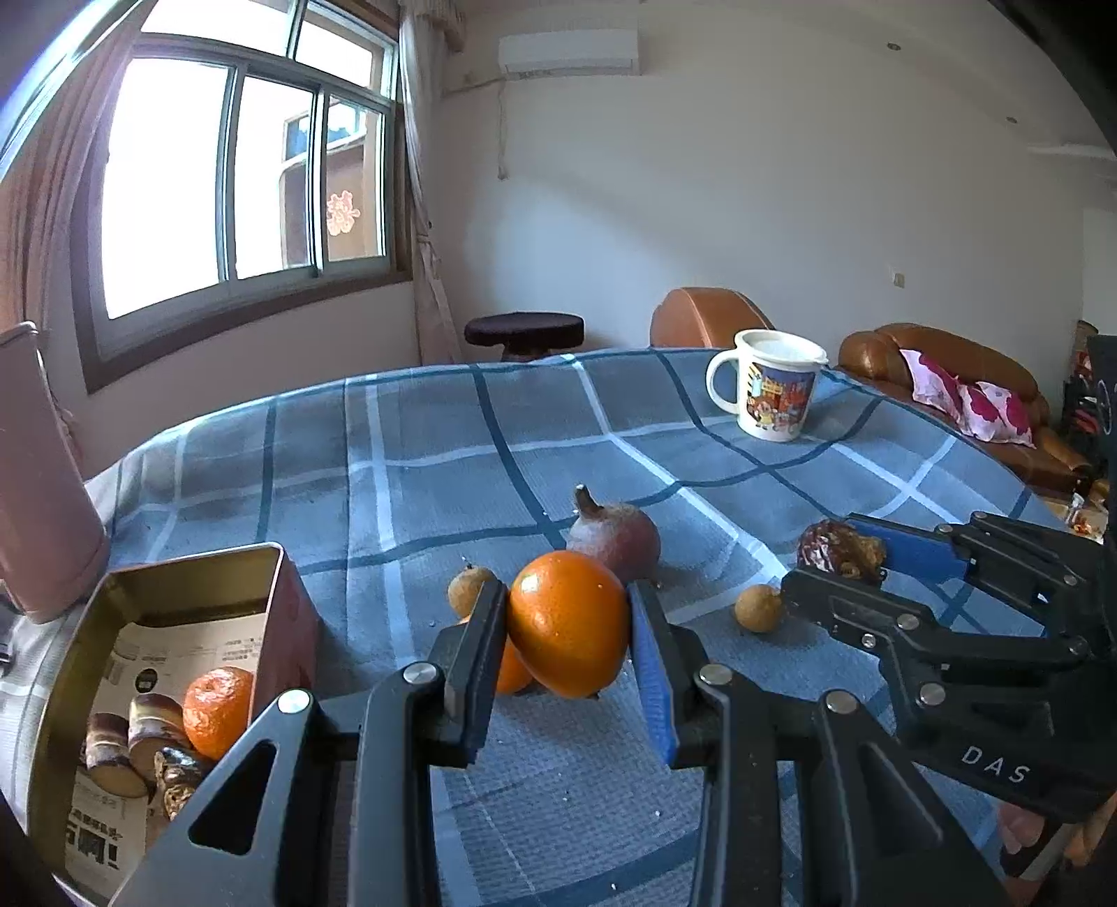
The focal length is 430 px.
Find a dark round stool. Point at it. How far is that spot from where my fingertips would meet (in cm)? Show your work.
Where the fingertips would meet: pixel (561, 593), depth ≈ 13.1 cm
Dark round stool: pixel (529, 335), depth ≈ 197.9 cm
Ahead = object depth − fingertip depth = 197.9 − 13.1 = 184.8 cm
Right of the fingertips ≈ -15.7 cm
Down from the fingertips ≈ -73.6 cm
Distance = √(ahead² + right² + down²) = √(184.8² + (-15.7)² + (-73.6)²) = 199.5 cm
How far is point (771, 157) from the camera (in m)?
1.70
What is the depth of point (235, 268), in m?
0.97
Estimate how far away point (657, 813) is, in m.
0.12
